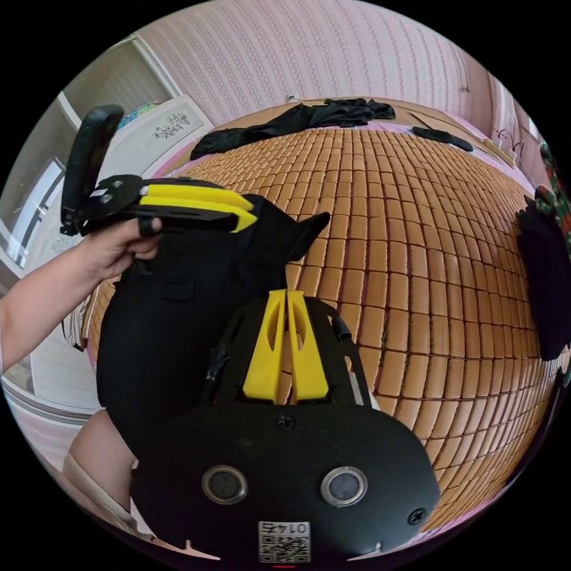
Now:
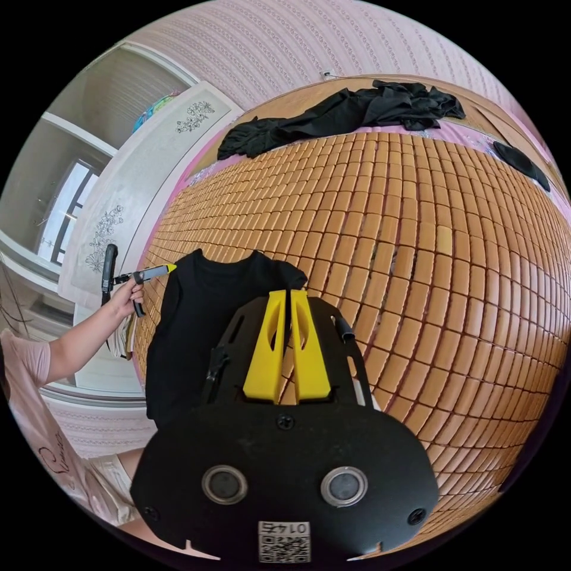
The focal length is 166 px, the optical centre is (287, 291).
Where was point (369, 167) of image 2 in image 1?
[310, 146]
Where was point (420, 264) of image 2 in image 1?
[343, 178]
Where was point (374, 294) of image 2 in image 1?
[313, 194]
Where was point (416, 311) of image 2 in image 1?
[345, 196]
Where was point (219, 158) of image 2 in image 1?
[191, 159]
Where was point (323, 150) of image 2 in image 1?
[279, 142]
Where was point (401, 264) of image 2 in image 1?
[330, 179]
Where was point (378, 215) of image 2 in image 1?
[314, 163]
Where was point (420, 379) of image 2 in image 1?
[364, 229]
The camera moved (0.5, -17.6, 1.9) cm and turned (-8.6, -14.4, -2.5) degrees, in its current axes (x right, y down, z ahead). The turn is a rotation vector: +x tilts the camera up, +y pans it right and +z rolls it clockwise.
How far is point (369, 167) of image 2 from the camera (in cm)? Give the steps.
Same point in image 1: (310, 146)
Lens distortion: too large to triangulate
Depth ≈ 20.0 cm
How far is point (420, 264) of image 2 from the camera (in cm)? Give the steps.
Same point in image 1: (343, 178)
Lens distortion: too large to triangulate
Depth ≈ 14.2 cm
